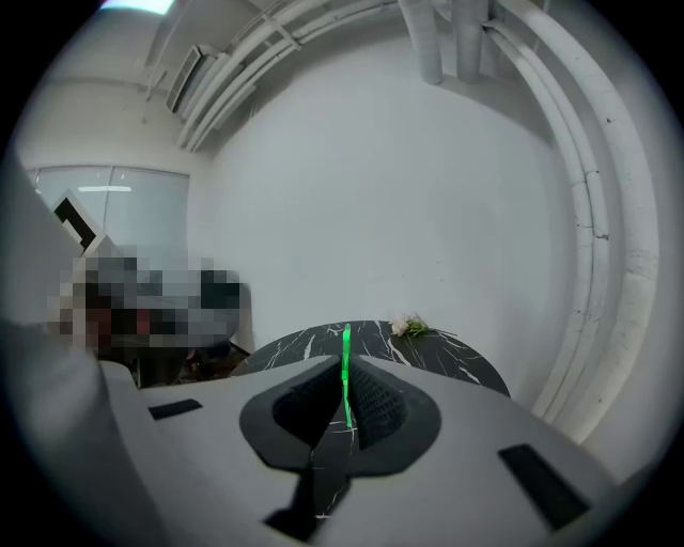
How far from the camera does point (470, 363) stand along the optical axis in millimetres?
404

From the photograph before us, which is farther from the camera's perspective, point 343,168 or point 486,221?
point 343,168

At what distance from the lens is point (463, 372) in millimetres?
377

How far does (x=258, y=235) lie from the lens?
48.68 inches

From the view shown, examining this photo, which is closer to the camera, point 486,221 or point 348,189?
point 486,221

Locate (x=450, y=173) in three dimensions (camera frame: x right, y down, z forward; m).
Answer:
(0.488, -0.469, 0.602)

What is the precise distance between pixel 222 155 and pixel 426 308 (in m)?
2.741

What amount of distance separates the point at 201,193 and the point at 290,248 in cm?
224.3

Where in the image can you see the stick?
(344, 358)

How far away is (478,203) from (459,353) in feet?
2.069

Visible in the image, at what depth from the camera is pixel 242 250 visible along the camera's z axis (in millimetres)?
1372

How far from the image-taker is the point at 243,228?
1.334m

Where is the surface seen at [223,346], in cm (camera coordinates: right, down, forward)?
(-111.4, 66.4, 122.6)

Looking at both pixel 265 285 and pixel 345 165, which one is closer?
pixel 345 165

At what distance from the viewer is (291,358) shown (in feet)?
1.748

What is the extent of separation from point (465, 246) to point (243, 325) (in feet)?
6.477

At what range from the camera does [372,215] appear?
0.798 metres

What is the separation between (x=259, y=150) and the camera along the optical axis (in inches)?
46.30
